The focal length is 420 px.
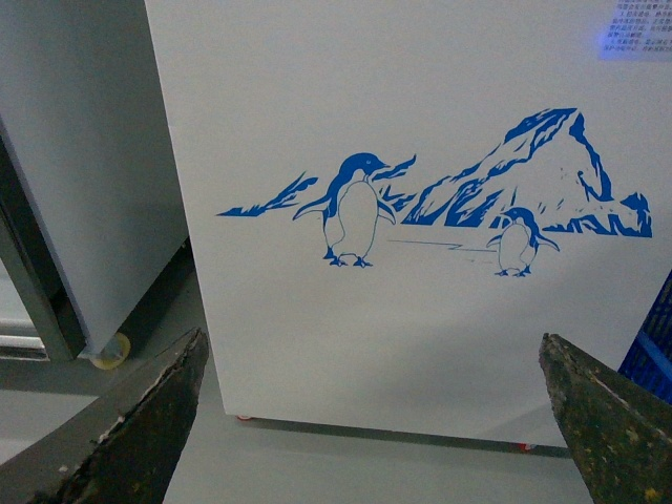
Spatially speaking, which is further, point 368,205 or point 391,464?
point 391,464

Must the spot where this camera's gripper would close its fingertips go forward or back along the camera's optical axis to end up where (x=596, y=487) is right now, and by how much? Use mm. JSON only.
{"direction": "back", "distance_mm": 20}

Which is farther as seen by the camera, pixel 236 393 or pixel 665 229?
pixel 236 393

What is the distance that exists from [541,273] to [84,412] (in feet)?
1.496

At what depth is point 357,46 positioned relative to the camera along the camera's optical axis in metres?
0.341

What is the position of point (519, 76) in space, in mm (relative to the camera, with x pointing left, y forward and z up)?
(-150, 340, 149)

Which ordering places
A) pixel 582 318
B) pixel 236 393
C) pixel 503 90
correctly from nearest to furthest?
pixel 503 90
pixel 582 318
pixel 236 393

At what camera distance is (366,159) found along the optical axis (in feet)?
1.277

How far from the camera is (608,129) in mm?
355

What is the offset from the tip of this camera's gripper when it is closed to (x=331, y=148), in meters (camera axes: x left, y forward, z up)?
(0.013, 0.286, 0.122)

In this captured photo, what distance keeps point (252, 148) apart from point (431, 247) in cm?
20.6

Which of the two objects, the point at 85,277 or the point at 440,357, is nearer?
the point at 440,357

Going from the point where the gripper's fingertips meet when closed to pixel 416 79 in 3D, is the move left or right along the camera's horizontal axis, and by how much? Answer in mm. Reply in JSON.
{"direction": "right", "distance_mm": 59}

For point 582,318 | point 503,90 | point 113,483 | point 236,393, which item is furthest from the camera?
point 236,393

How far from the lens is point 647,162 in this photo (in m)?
0.367

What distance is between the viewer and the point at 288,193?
1.382ft

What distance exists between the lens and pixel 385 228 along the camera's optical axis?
1.421ft

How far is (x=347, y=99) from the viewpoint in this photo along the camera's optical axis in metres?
0.363

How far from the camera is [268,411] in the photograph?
2.001 feet

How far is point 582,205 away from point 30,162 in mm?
635

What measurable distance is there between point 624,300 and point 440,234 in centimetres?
21.9

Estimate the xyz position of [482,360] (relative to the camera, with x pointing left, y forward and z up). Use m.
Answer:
(-0.180, 0.511, -0.126)

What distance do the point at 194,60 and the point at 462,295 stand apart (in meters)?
0.355

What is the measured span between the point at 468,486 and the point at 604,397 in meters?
0.616

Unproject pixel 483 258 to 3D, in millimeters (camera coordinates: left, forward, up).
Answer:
(-156, 441, -1)

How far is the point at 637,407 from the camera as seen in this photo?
0.238 feet

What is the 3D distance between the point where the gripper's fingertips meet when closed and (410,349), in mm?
428
